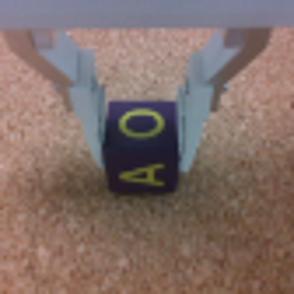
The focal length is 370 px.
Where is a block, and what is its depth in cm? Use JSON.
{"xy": [141, 148], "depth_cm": 16.8}
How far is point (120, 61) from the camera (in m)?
0.268
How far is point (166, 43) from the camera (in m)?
0.281
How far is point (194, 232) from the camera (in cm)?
17.7
